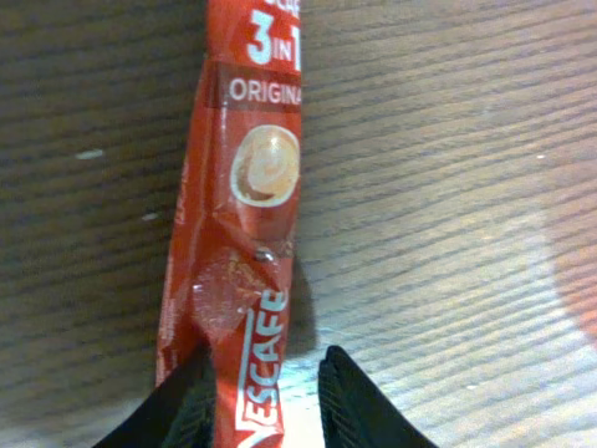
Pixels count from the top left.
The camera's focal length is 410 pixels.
- pixel <331, 41> camera range: 9.5 centimeters
- closer to viewer pixel <253, 346> vs pixel <398, 253>: pixel <253, 346>
- pixel <491, 132> range from camera: 11.3 centimeters
- depth of pixel <352, 395>: 6.9 centimeters
- pixel <153, 214> observed depth: 8.7 centimeters
- pixel <409, 286> depth estimate: 11.2 centimeters
- distance from pixel <409, 286> to pixel <331, 41>: 6.6 centimeters
